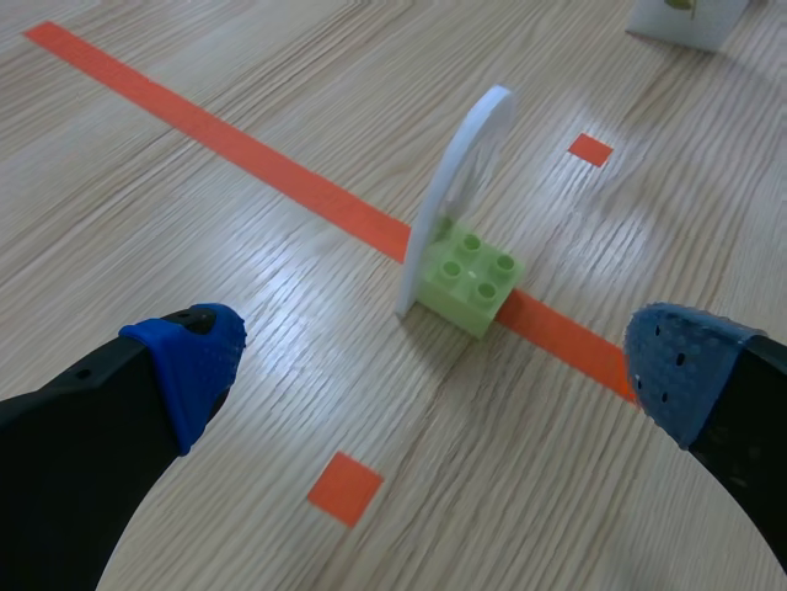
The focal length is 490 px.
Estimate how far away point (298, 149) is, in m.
0.25
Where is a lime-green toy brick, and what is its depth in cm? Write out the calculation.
Position in the image: (469, 280)
Edges: (442, 315), (486, 244)
Apparent size = √((486 − 442)² + (315 − 244)²) = 84 px
Physical size ≈ 3.4 cm
Distance from the camera = focal length × physical size / apparent size = 490 × 3.4 / 84 = 19.8 cm
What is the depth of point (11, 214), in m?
0.23
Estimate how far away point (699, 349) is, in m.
0.09
